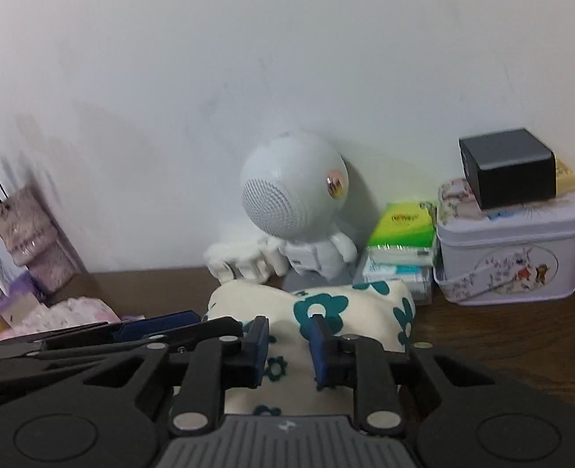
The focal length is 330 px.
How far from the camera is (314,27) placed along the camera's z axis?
0.703ft

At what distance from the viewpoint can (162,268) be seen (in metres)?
0.46

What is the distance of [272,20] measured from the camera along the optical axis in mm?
223

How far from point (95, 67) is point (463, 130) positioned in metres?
0.40

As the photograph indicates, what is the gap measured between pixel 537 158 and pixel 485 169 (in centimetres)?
3.3

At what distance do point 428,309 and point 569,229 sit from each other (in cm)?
11.0

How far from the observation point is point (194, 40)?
0.26 m

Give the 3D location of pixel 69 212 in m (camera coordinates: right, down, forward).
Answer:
(-0.439, -0.048, 0.566)

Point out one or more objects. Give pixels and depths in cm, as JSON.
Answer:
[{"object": "pink floral garment", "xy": [76, 312], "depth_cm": 29.2}, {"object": "lilac tin", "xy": [511, 254], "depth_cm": 16.4}]

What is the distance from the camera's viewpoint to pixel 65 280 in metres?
0.63

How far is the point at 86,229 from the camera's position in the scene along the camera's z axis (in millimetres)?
564

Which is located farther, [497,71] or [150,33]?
[150,33]

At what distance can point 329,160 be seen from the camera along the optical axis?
22.8 centimetres

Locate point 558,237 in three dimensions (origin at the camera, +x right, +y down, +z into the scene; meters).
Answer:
(0.155, 0.000, 0.144)

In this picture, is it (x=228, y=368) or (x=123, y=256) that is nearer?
(x=228, y=368)

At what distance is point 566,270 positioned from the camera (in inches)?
5.83

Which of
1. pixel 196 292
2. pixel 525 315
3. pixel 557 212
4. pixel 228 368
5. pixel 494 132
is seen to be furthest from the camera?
pixel 196 292

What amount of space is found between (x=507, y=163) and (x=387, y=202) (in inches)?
4.79
